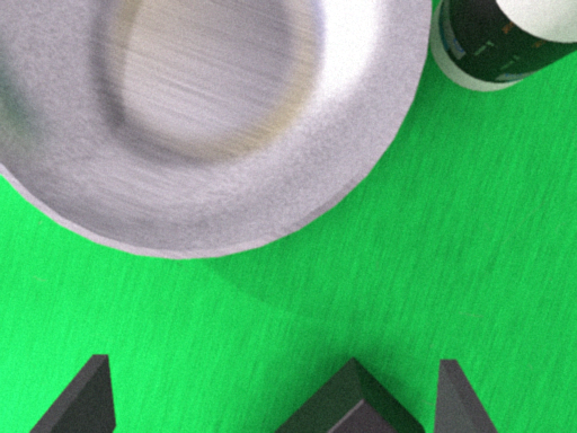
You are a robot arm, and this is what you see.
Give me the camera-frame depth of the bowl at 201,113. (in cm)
The bowl at 201,113 sits about 20.7 cm away.

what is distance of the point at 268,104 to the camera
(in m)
Somewhere near 0.206 m.

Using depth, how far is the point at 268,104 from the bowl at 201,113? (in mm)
That's roughly 30 mm.

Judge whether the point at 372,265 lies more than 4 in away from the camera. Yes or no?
Yes.

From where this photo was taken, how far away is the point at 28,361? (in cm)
22.2 cm, roughly.

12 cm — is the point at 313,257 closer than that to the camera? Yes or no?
No.

